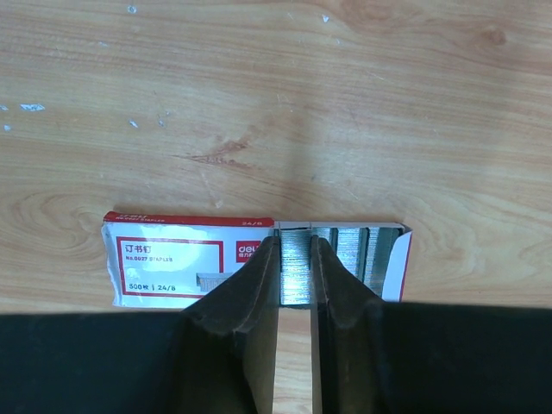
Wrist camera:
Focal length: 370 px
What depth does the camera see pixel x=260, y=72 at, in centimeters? Around 13.9 centimeters.
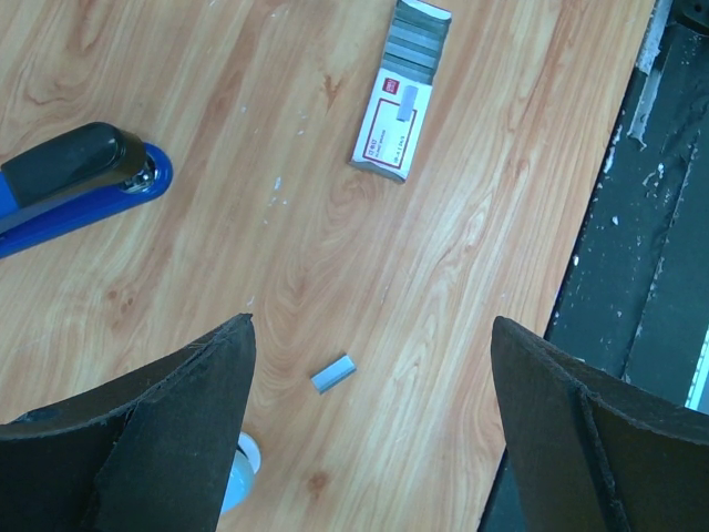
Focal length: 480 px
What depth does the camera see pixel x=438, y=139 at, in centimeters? Around 33.5 centimeters.
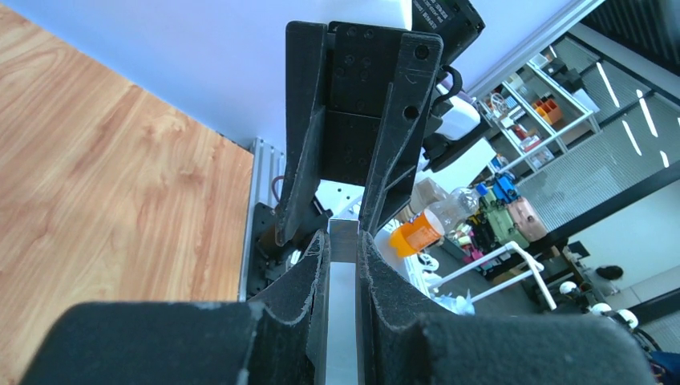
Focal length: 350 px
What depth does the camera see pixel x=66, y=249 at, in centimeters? Around 39.0 centimeters.
